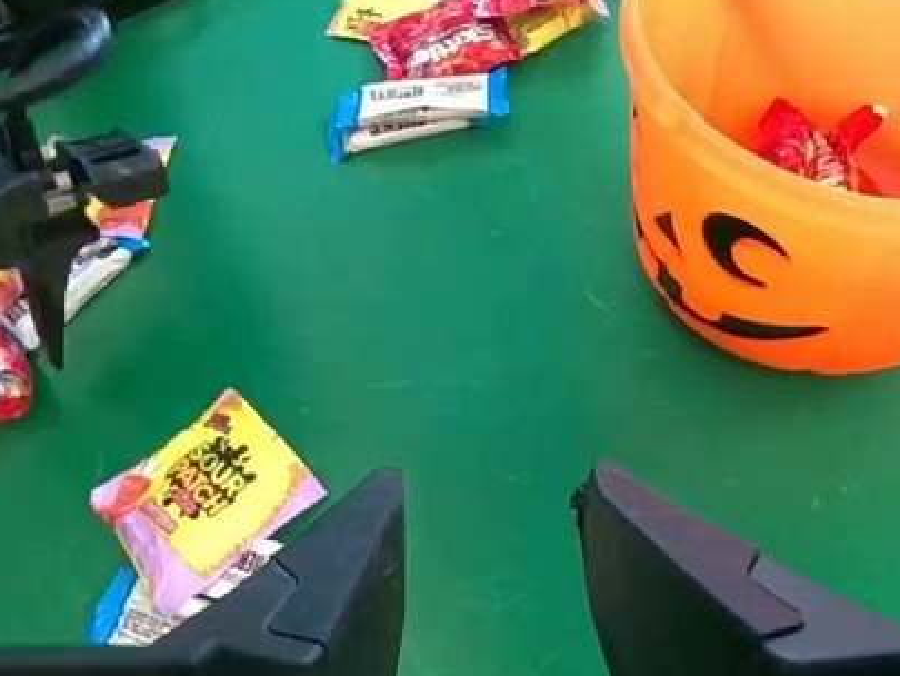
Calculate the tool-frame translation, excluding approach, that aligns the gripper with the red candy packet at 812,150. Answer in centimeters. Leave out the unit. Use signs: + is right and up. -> (16.4, 3.6)
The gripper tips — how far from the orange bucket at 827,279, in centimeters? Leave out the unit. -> 17.0
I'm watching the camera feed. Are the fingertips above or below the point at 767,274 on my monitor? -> below
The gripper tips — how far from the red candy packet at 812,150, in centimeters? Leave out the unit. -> 30.1
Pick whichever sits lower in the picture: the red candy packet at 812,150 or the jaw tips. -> the jaw tips
